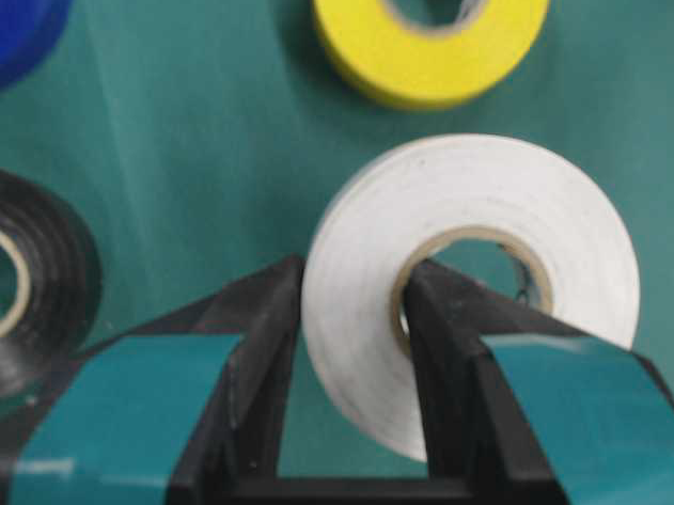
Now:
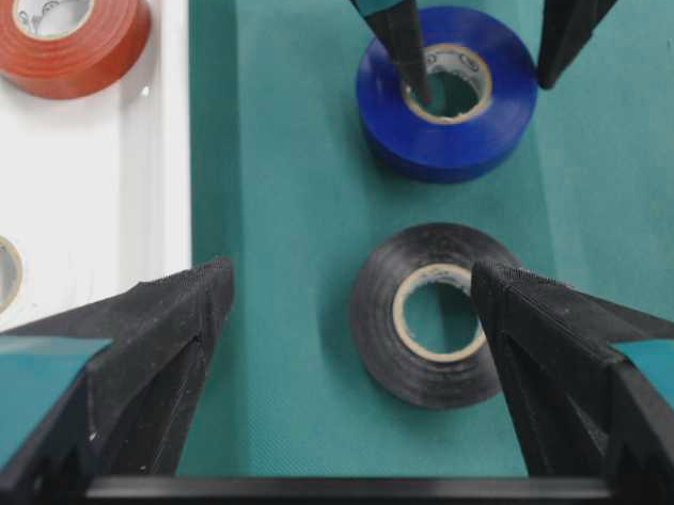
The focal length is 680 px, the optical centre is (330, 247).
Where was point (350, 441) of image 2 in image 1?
out of view
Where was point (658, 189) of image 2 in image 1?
[249, 76]
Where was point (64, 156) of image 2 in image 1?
out of view
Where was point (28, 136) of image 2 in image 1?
out of view
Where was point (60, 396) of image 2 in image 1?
on the gripper
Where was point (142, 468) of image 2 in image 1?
on the gripper
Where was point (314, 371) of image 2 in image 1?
out of view
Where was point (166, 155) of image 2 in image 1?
out of view
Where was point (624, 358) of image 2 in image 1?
on the gripper
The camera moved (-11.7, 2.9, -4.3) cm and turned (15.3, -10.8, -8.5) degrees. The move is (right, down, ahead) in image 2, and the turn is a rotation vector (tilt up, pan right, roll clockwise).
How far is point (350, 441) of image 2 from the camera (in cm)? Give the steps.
Match in image 1: out of view, so can't triangulate
Estimated depth: about 26.0 cm
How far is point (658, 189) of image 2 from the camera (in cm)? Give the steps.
Match in image 1: (249, 76)
Lens distortion: small
With the camera's turn undone = (249, 76) rotated by (-15.3, 10.8, 8.5) degrees = (390, 261)
Shift in x = 390 - 658 = -268 px
Pixels from centre = 390 - 330 = 60 px
Depth = (focal length * move right - pixels from centre * move ahead) / shift = (680 * (-11.7) - 60 * (-4.3)) / (-268) = (-7956 - (-258)) / (-268) = -7698 / (-268) = 28.7 cm
